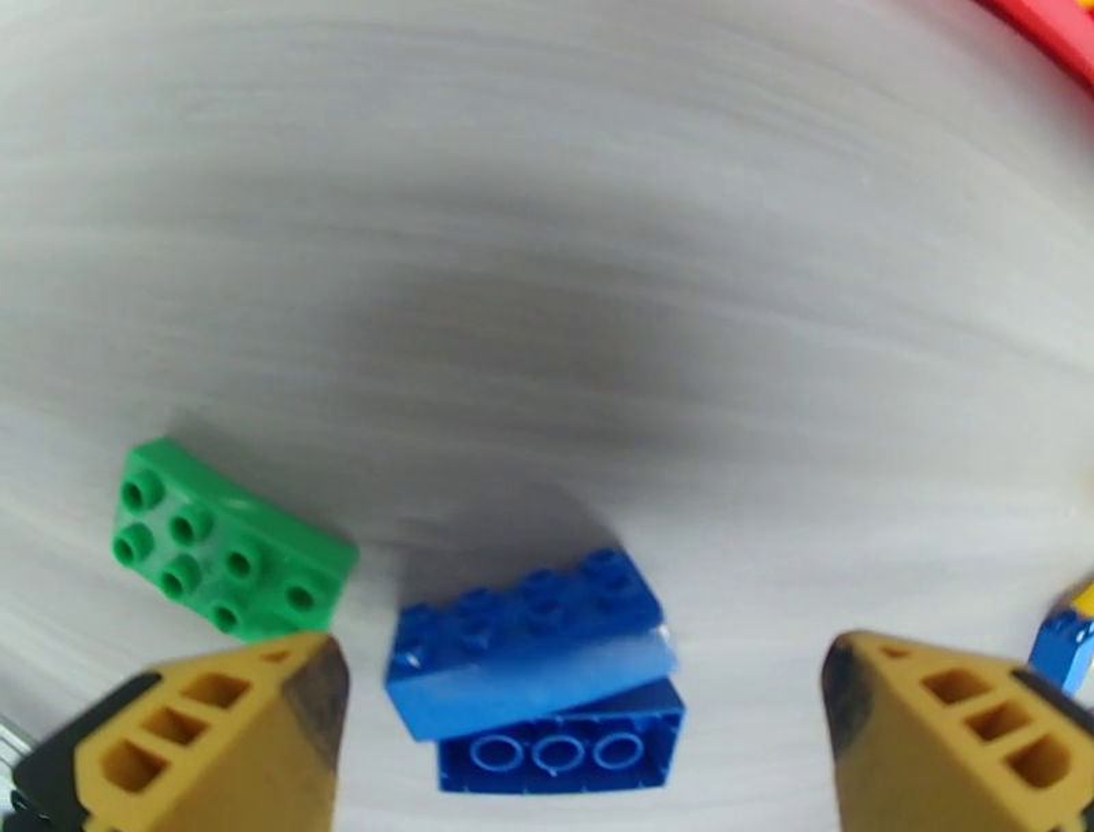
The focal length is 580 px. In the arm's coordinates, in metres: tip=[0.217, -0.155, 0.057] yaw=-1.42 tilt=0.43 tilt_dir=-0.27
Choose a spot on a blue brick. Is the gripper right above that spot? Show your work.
Blue brick: at (555, 642)
Going straight down, the gripper lands at: (560, 620)
Offset right in the image ≈ -0.001 m
Offset up in the image ≈ -0.003 m
Image right, in the arm's axes = (cos(yaw), sin(yaw)) = (cos(-1.42), sin(-1.42)) = (0.150, -0.989)
Image up, in the arm's axes = (-sin(yaw), cos(yaw)) = (0.989, 0.150)
Move = offset right * image right + offset up * image up = -0.001 * (0.150, -0.989) + (-0.003) * (0.989, 0.150) = (-0.003, 0.001) m
Goal = tip + move = (0.217, -0.155) + (-0.003, 0.001) = (0.214, -0.154) m
Distance to move = sqrt((-0.003)^2 + 0.001^2) = 0.003 m
Lined up (within 0.02 m)? 0.003 < 0.02, so yes
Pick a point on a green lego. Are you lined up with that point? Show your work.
Green lego: at (256, 569)
Going straight down, the gripper lands at: (560, 620)
Offset right in the image ≈ -0.068 m
Offset up in the image ≈ 0.008 m
Image right, in the arm's axes = (cos(yaw), sin(yaw)) = (cos(-1.42), sin(-1.42)) = (0.150, -0.989)
Image up, in the arm's axes = (-sin(yaw), cos(yaw)) = (0.989, 0.150)
Move = offset right * image right + offset up * image up = -0.068 * (0.150, -0.989) + 0.008 * (0.989, 0.150) = (-0.002, 0.068) m
Goal = tip + move = (0.217, -0.155) + (-0.002, 0.068) = (0.215, -0.087) m
Distance to move = sqrt((-0.002)^2 + 0.068^2) = 0.068 m
Lined up (within 0.02 m)? 0.068 >= 0.02, so no
